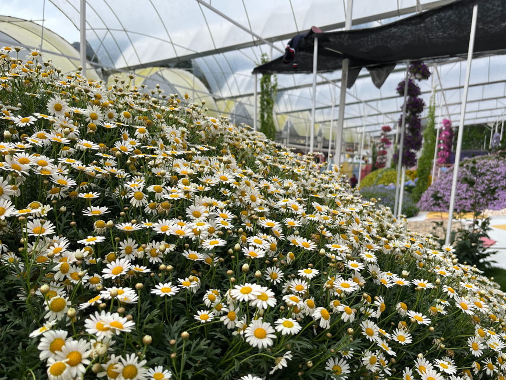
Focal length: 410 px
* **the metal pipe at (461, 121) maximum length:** 9.6 ft
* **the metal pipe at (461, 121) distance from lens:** 16.3 ft
